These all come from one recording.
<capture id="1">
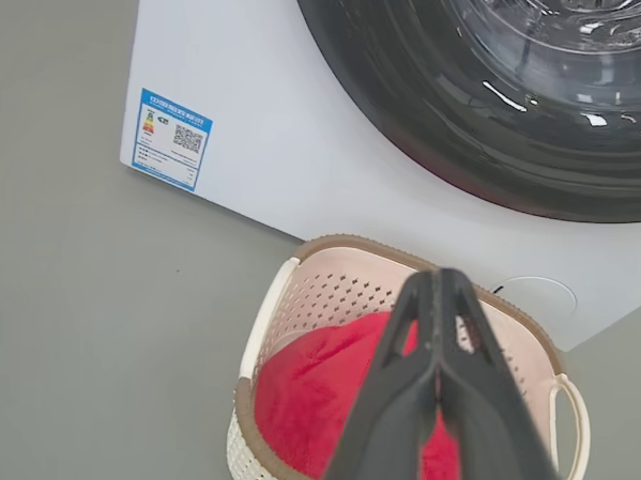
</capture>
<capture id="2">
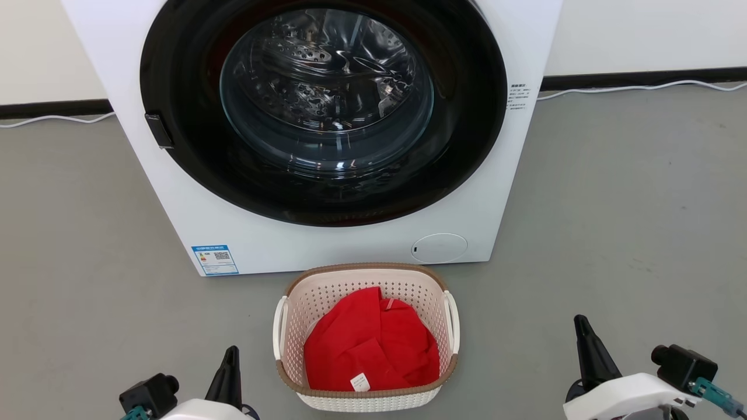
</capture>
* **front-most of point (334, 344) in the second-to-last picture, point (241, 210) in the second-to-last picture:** point (334, 344) in the second-to-last picture
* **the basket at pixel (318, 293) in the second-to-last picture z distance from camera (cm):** 55
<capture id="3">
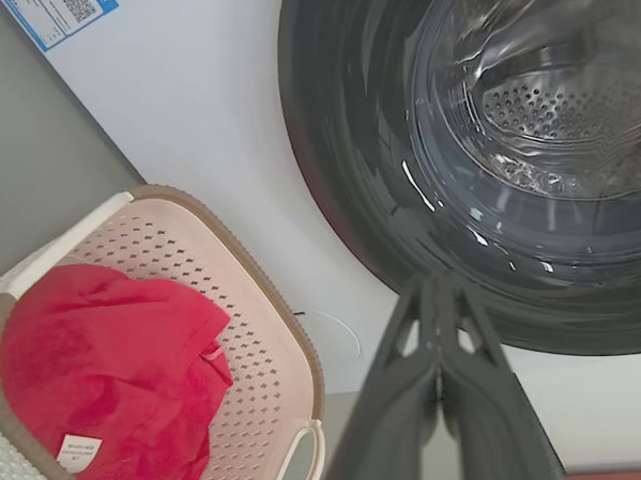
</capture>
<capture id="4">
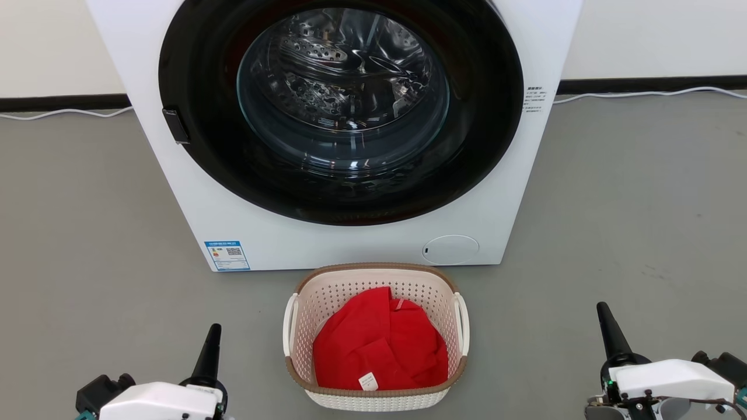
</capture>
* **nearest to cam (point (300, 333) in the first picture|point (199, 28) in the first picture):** point (199, 28) in the first picture
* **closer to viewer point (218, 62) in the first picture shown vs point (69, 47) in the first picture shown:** point (218, 62) in the first picture shown
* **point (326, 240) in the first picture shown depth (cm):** 49
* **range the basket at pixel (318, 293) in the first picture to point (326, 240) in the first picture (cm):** 8
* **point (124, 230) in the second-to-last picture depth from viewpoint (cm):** 52
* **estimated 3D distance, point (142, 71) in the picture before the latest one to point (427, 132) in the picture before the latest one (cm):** 27
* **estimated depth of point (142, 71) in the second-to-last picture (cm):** 51
